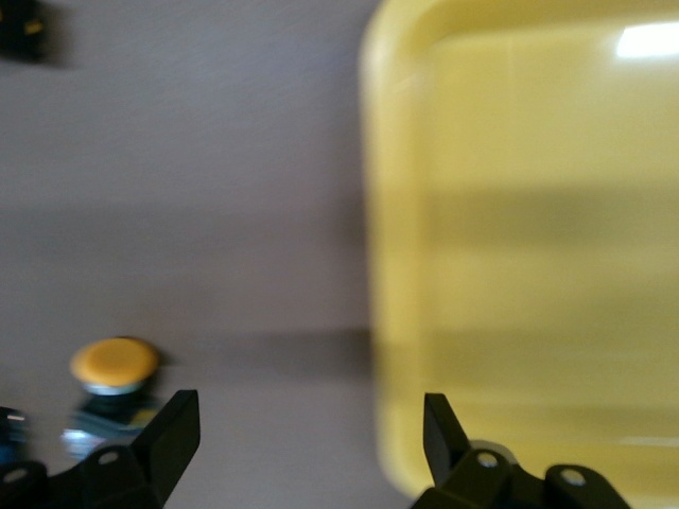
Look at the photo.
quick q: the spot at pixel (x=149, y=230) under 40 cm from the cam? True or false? True
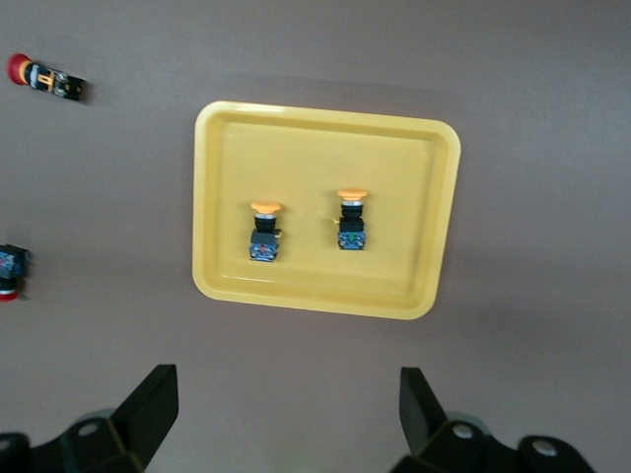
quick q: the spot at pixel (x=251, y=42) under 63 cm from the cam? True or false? True
